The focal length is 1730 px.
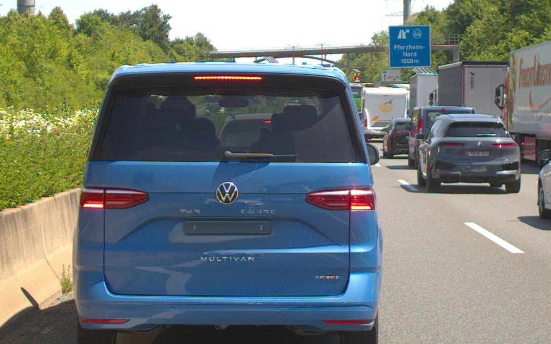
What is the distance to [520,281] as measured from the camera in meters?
16.8

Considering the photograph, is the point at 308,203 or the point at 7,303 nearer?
the point at 308,203

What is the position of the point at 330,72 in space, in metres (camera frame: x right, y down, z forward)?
(0.33, -0.59, 10.32)

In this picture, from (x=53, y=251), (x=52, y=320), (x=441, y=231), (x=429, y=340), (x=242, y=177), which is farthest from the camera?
(x=441, y=231)

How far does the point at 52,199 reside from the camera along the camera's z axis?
604 inches

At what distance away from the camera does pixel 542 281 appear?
16845 millimetres

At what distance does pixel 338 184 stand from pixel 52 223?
522 centimetres

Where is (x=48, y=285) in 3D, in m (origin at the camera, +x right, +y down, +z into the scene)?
(-1.82, 0.90, 13.87)

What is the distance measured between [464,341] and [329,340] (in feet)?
5.87

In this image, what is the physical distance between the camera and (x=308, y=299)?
33.2 feet

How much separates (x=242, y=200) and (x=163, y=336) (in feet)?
3.71

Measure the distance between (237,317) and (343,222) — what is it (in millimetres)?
830

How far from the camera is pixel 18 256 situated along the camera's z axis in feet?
42.9

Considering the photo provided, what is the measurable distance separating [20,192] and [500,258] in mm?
7703

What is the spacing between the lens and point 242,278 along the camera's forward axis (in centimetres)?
1012

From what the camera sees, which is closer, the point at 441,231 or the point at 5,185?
the point at 5,185

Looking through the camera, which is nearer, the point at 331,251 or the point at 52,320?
the point at 331,251

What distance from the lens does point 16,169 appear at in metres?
13.8

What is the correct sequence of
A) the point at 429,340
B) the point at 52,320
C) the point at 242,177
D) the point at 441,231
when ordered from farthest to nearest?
the point at 441,231
the point at 52,320
the point at 429,340
the point at 242,177

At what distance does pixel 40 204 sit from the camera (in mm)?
14611

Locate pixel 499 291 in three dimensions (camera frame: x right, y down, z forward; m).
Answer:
(2.03, 1.08, 15.72)

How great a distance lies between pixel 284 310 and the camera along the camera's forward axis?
10.0 meters

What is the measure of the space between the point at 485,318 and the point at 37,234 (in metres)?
3.67
